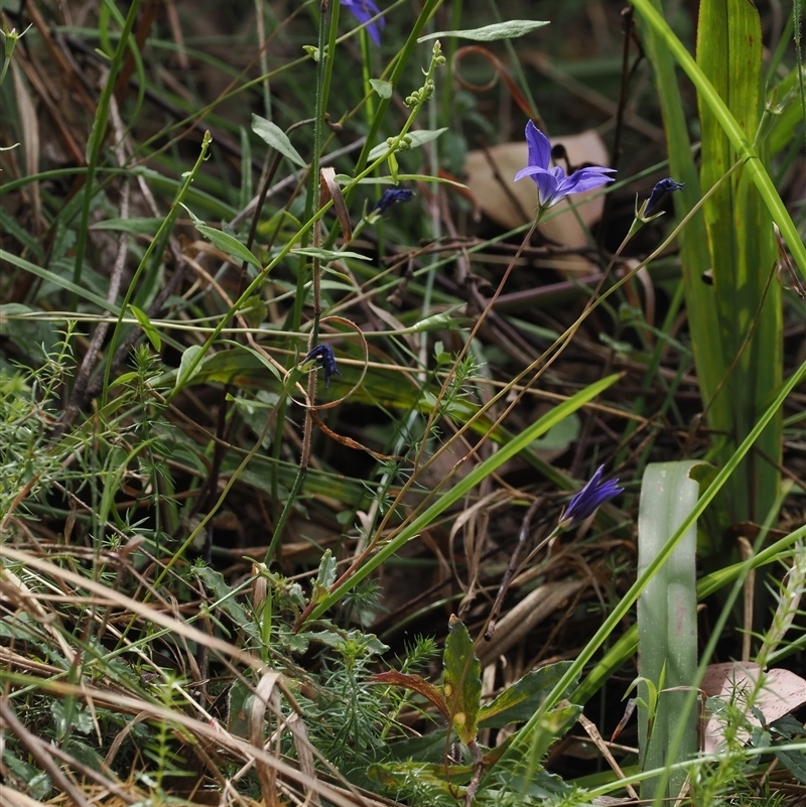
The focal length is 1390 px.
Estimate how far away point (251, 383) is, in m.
0.41
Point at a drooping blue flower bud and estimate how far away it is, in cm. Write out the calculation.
Location: (589, 499)
Opposite edges: (560, 526), (618, 480)
Size in the image = sqrt((618 - 560)**2 + (526 - 480)**2) = 74 px
Real size ~ 1.9 cm
Distance from the camera = focal length * real size / size in the image = 1390 * 1.9 / 74 = 35.7 cm
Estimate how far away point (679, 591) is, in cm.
36.0
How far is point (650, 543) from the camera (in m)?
0.37
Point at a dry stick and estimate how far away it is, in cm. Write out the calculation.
Location: (511, 569)
Opposite edges: (485, 641), (536, 499)
Size in the image = sqrt((536 - 485)**2 + (641 - 499)**2) = 151 px
Real size ~ 3.9 cm
Distance from the camera = focal length * real size / size in the image = 1390 * 3.9 / 151 = 35.9 cm
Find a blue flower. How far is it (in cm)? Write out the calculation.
Location: (556, 174)
Opposite edges: (529, 156), (591, 189)
Size in the image = sqrt((591 - 529)**2 + (189 - 156)**2) = 70 px
Real size ~ 1.7 cm
Distance from the camera = focal length * real size / size in the image = 1390 * 1.7 / 70 = 33.8 cm
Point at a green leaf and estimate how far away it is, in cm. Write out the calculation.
Location: (668, 621)
Opposite edges: (665, 790), (668, 463)
Size in the image = sqrt((668 - 665)**2 + (790 - 463)**2) = 327 px
Real size ~ 8.3 cm
Distance from the camera = focal length * real size / size in the image = 1390 * 8.3 / 327 = 35.3 cm
